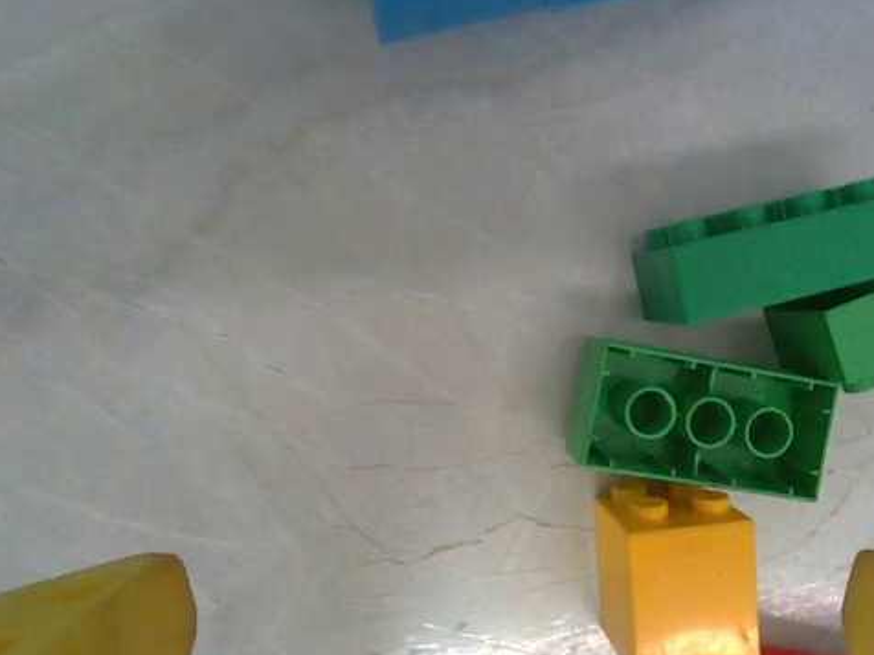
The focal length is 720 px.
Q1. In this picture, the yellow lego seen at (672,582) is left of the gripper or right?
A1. right

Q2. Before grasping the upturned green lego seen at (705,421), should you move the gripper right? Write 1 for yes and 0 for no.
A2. 1

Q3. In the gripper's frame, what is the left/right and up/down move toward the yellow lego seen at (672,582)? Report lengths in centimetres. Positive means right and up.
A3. 3.8, -5.9

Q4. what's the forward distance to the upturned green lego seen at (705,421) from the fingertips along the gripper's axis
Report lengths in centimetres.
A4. 9.0

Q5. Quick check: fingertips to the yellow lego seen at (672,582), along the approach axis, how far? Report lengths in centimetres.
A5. 5.8

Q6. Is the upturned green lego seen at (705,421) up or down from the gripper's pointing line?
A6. down

